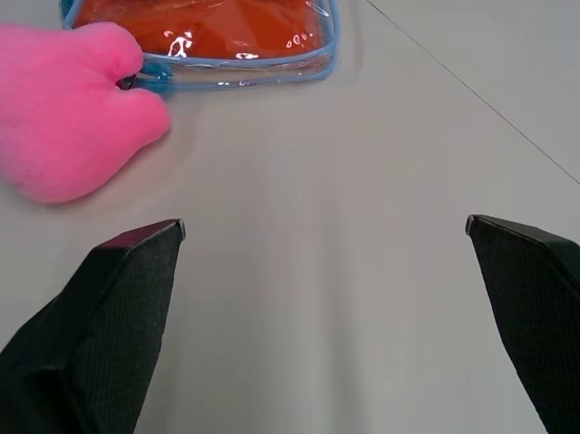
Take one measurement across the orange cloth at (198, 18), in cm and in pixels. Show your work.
Physical size ≈ 16.9 cm
Opposite edges: (78, 17), (318, 20)
Size in pixels = √((318 − 78)² + (20 − 17)²) = 240 px
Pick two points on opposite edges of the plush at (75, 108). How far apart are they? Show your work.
Physical size ≈ 8.9 cm
Opposite edges: (75, 30), (75, 198)
Size in pixels = 198 − 30 = 168 px
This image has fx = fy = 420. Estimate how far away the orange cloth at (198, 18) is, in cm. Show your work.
Depth = focal length × physical size / size in pixels = 420 × 16.9 / 240 = 29.6 cm
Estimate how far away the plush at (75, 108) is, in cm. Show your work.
Depth = focal length × physical size / size in pixels = 420 × 8.9 / 168 = 22.2 cm
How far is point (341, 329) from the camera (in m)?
0.205
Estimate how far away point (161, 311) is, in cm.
8.8
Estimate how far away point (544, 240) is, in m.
0.077
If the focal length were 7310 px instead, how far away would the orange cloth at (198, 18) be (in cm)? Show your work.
Depth = focal length × physical size / size in pixels = 7310 × 16.9 / 240 = 514.7 cm
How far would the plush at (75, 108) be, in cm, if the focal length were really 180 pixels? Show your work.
Depth = focal length × physical size / size in pixels = 180 × 8.9 / 168 = 9.5 cm
